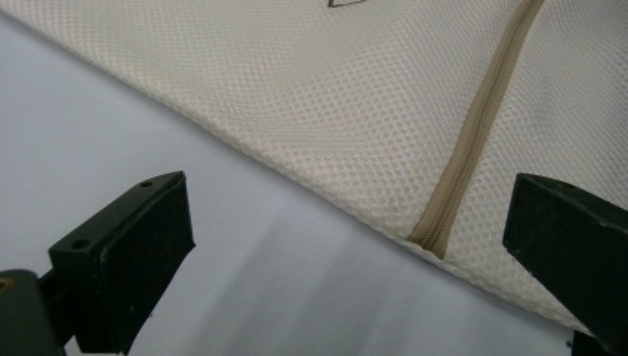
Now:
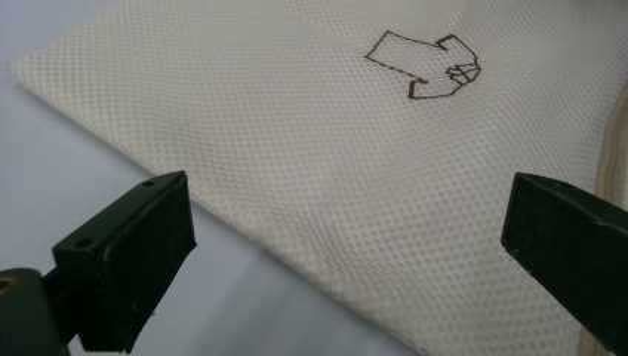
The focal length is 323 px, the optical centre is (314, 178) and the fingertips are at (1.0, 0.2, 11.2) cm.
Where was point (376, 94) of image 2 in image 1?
[299, 2]
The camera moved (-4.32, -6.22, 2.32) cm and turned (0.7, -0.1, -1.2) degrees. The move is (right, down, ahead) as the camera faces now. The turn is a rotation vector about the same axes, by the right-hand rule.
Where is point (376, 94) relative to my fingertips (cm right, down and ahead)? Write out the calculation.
Same point in image 1: (299, 2)
Lens distortion: small
Without the rotation = (299, 2) rotated by (-0.7, 0.1, 1.2) degrees = (303, 7)
Disparity in y = 7 - 94 = -87 px
Pixels from centre = 7 - 178 = -171 px
Depth = (focal length * move down - pixels from centre * move ahead) / disparity = (323 * (-6.22) - (-171) * 2.32) / (-87) = (-2009.06 - (-396.72)) / (-87) = -1612.34 / (-87) = 18.5 cm
Right of the camera = (x - centre x) * depth / focal length = (376 - 314) * 18.5 / 323 = 3.6 cm
Down from the camera = (y - centre y) * depth / focal length = (94 - 178) * 18.5 / 323 = -4.8 cm
Offset = (right, down, depth) - fingertips = (3.6, -4.8, 18.5) - (1.0, 0.2, 11.2) = (2.6, -5.0, 7.3) cm
Between the fingers? no
